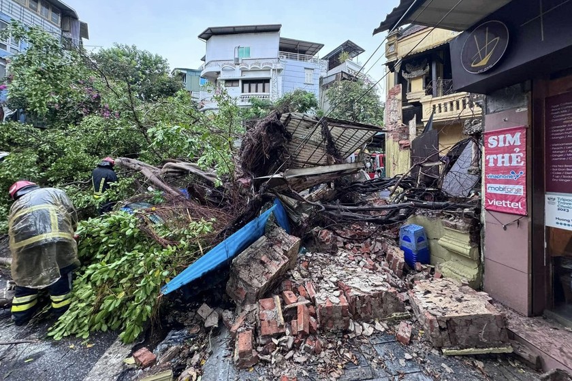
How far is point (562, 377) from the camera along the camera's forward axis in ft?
6.56

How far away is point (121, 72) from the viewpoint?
518 inches

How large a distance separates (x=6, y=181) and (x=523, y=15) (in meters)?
8.95

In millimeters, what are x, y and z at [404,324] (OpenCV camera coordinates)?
(1285, 1447, 2516)

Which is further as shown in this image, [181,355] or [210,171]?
[210,171]

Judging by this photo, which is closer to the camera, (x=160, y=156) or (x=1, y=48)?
(x=160, y=156)

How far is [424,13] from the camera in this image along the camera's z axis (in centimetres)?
270

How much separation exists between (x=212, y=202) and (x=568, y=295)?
5.04 meters

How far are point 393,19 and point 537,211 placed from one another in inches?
108

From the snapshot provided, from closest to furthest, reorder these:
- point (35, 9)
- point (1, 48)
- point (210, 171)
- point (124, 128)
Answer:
point (210, 171) < point (124, 128) < point (1, 48) < point (35, 9)

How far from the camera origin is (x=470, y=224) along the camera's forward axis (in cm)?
319

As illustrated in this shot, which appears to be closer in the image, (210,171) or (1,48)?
(210,171)

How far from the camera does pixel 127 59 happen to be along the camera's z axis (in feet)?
42.9

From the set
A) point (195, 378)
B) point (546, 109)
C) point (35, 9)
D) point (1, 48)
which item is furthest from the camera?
point (35, 9)

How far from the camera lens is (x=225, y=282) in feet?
10.5

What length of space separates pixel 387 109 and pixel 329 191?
8.33 meters

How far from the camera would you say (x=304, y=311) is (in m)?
2.46

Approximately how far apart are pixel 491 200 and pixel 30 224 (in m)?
5.86

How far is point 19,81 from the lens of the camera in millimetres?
5586

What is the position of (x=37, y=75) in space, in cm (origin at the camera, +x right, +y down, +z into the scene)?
(-602, -279, 562)

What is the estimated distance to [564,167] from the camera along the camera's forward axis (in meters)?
2.43

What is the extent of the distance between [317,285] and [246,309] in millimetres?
908

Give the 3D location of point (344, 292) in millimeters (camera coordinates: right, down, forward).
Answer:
(687, 1196, 2713)
